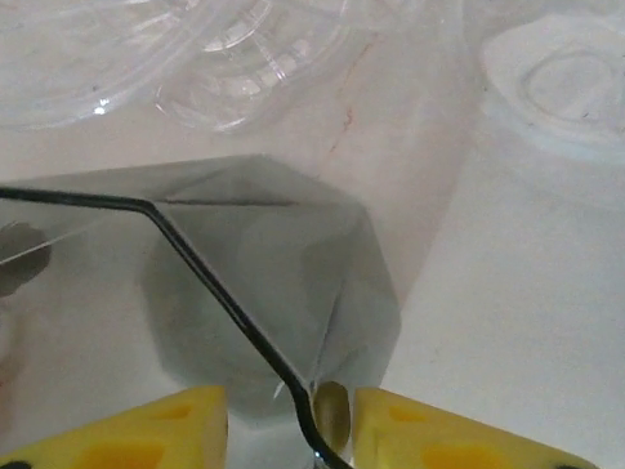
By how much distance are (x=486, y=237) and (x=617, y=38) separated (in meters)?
0.061

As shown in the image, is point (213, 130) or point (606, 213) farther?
point (213, 130)

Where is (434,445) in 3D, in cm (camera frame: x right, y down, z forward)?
(1.7, 2.9, 7.1)

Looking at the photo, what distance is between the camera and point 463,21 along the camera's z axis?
0.143 m

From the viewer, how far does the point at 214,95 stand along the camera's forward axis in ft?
0.532

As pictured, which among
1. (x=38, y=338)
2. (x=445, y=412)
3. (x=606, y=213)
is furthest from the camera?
(x=38, y=338)

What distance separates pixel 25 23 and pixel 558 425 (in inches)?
8.69

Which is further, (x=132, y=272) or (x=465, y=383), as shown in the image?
(x=132, y=272)

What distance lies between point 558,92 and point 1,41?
0.188 meters

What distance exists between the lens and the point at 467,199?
149 millimetres

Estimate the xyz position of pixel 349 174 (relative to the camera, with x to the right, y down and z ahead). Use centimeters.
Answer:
(1.1, -1.8, 15.5)

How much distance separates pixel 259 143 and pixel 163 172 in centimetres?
3.4

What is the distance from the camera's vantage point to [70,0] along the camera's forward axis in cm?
17.0

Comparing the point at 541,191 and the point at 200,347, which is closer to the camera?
the point at 541,191

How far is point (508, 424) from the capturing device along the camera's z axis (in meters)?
0.154

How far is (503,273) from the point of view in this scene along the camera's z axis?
0.488 feet

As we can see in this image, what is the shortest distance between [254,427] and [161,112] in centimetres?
11.1

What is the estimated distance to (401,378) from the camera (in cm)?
16.0

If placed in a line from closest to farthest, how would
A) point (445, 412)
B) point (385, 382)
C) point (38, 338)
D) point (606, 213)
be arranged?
point (445, 412) < point (606, 213) < point (385, 382) < point (38, 338)

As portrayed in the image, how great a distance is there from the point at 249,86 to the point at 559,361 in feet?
0.405

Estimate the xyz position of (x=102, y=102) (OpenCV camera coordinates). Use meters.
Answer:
(-0.073, -0.046, 0.172)

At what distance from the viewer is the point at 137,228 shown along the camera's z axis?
0.172 m

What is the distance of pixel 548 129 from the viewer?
0.141 meters
